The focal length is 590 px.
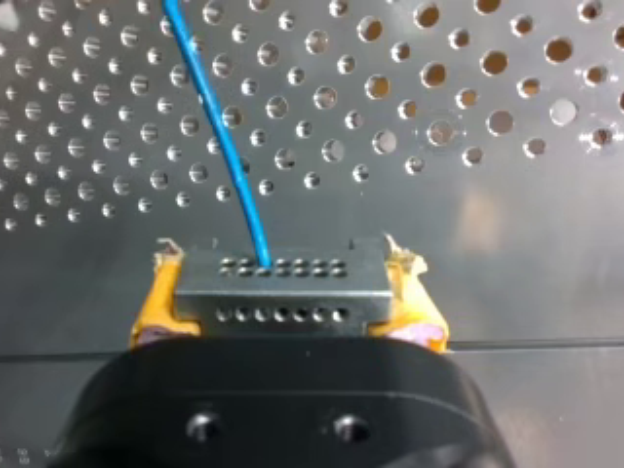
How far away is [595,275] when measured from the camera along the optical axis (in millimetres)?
206

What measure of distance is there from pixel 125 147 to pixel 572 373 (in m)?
0.207

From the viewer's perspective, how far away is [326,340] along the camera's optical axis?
0.089 m

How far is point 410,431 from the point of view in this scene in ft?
0.236

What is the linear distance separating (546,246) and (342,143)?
8.2 cm

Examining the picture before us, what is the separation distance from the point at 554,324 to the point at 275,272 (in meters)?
0.138

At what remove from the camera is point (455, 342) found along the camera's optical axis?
0.231 meters

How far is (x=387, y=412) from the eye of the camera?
0.075 m

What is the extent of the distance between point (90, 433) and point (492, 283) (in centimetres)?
17.2

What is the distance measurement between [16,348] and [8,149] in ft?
0.338

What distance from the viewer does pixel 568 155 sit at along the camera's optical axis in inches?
7.99

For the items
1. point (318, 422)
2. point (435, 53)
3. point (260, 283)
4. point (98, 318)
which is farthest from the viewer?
point (98, 318)

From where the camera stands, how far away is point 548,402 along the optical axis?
23.5 centimetres

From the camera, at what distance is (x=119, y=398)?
0.250ft

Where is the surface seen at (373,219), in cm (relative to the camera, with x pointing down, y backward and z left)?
(-0.6, -22.7, -2.4)

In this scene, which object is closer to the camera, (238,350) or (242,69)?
(238,350)

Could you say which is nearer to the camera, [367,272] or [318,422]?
[318,422]

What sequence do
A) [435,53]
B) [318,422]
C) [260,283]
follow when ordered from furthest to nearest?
[435,53] → [260,283] → [318,422]

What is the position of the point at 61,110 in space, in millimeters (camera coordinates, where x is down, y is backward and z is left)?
(-57, -267, 115)

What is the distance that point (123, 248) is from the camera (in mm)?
268

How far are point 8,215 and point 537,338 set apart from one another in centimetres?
24.8

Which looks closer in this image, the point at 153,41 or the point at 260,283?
the point at 260,283

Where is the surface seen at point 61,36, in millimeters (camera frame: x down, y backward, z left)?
(-88, -260, 111)
